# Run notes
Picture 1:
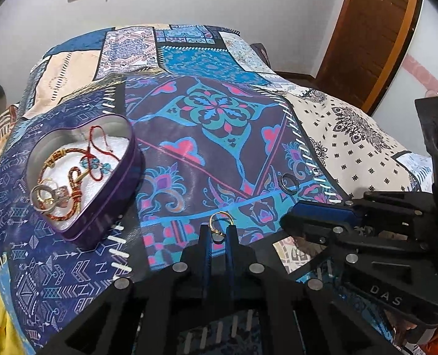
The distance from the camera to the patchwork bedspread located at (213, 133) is 0.169m.
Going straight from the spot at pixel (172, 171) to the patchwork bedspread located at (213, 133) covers 0.052m.
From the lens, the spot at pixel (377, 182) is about 0.150m away.
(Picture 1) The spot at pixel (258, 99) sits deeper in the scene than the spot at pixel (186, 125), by 0.054m.
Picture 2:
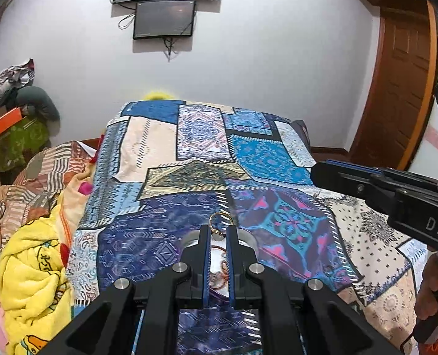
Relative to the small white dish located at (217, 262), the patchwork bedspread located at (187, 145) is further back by 0.373m.
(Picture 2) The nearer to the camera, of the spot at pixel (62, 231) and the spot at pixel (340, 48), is the spot at pixel (62, 231).
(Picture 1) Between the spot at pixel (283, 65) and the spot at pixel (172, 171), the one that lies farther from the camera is the spot at pixel (283, 65).
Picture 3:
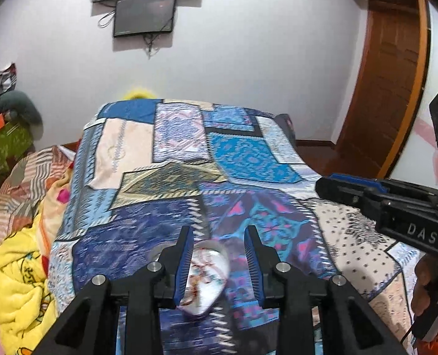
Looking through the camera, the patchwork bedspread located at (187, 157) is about 0.525m away.
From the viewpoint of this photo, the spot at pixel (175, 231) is 0.255m away.
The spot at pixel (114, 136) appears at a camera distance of 0.495m.
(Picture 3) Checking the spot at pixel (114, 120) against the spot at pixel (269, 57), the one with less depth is the spot at pixel (114, 120).
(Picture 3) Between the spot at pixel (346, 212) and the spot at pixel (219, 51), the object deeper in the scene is the spot at pixel (219, 51).
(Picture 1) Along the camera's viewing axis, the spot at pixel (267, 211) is 0.150m out.
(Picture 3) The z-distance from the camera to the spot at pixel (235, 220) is 0.281m.
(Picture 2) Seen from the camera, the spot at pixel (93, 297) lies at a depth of 0.184m.
